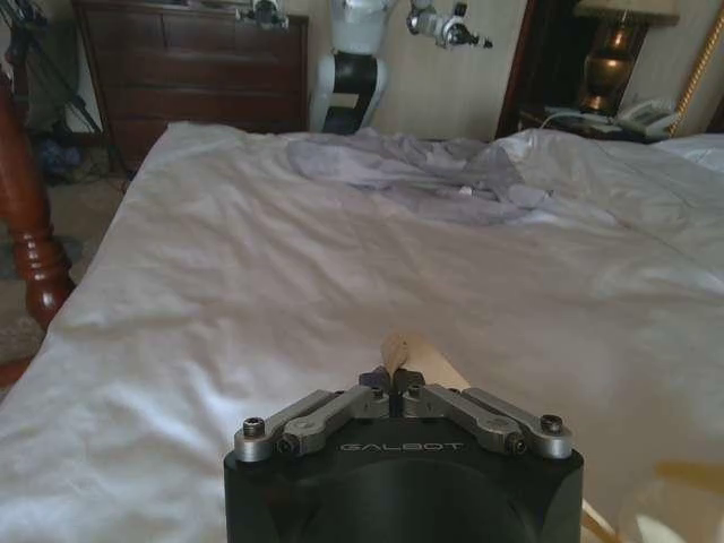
**Out of the spot at <542, 235> and the spot at <309, 342>, which is closer in?**
It's the spot at <309, 342>.

**between the spot at <449, 132> and the spot at <215, 278> which is further from camera**
It would be the spot at <449, 132>.

**Is the spot at <498, 218> at a shallower depth than the spot at <206, 240>?**
No.

